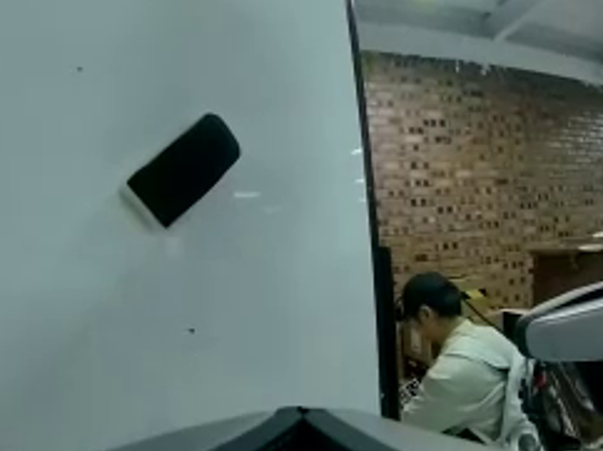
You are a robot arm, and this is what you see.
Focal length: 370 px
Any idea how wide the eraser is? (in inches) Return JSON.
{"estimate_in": 2.2}
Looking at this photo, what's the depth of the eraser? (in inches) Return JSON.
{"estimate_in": 12.9}
